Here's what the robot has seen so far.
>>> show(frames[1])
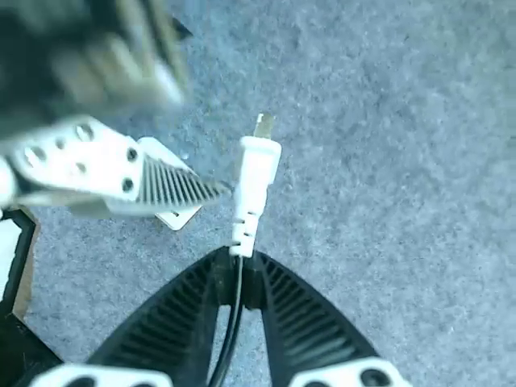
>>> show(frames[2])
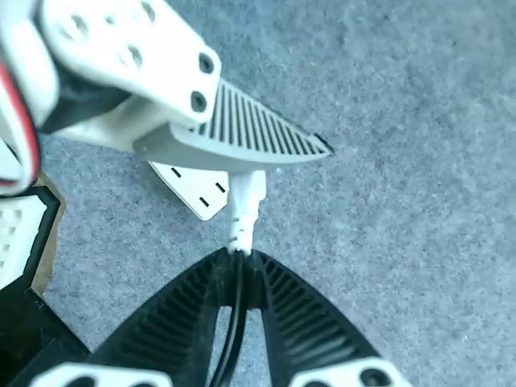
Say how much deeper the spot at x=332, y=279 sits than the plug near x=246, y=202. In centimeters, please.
10.4

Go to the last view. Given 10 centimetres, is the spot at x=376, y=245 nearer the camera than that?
No

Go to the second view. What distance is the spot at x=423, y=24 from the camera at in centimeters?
20.5

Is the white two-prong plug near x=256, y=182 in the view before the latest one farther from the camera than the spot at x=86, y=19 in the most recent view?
Yes

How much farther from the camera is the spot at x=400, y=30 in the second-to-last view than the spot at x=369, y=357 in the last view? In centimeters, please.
13.0

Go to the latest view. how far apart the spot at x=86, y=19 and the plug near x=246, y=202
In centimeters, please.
7.4

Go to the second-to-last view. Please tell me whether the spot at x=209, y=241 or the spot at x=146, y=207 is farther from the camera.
spot at x=209, y=241

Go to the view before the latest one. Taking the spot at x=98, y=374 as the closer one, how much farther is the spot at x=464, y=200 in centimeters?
15.4

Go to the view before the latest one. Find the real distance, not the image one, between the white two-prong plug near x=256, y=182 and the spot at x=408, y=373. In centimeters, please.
19.8

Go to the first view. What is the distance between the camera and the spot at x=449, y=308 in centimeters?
23.6

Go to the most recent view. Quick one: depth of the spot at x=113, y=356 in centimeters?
7.9

